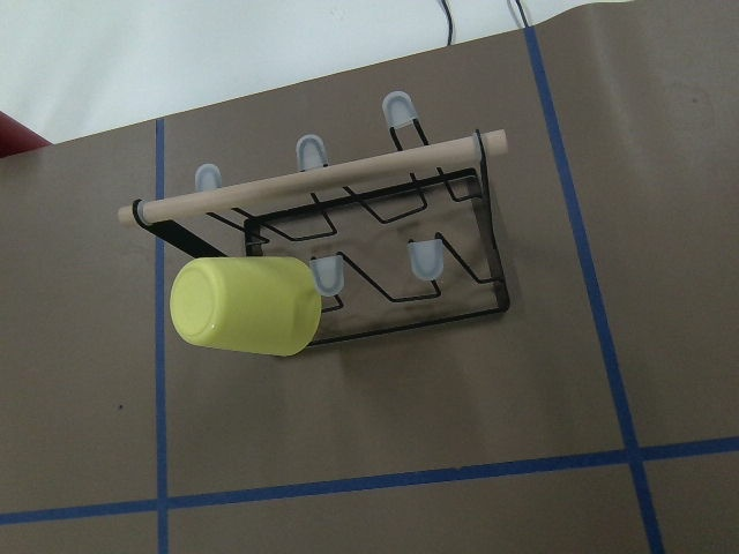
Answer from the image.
In camera coordinates, the point at (613, 398) has a depth of 42.1 centimeters.
The point at (519, 202) lies at a distance from the point at (448, 293) of about 10.4 centimeters.
The range offset of the point at (195, 164) beyond the point at (625, 236) is 12.2 centimeters.
Going straight from the point at (625, 236) to the point at (195, 164) covers 42.7 centimeters.
The estimated depth of the point at (519, 202) from the camera is 47.8 centimeters.
The point at (170, 533) sits 47.7 centimeters from the camera.
The camera's distance to the point at (710, 37) comes out to 47.5 centimeters.
Measured point to point, the point at (170, 533) and the point at (710, 37) are 65.5 centimeters apart.
